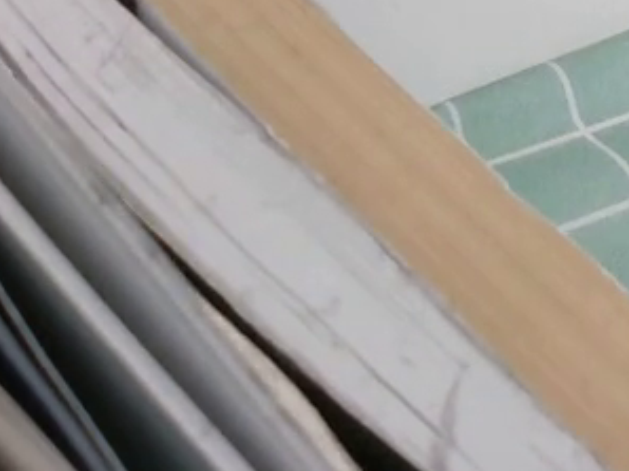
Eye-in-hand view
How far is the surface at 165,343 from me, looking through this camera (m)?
Around 0.092 metres
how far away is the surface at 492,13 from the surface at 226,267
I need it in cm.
Around 43.0 centimetres
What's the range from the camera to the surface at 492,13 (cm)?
Around 55.9 centimetres
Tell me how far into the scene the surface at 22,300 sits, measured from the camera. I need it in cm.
Around 9.7 centimetres
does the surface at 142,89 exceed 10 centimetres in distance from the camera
Yes
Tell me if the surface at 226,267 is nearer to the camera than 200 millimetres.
Yes
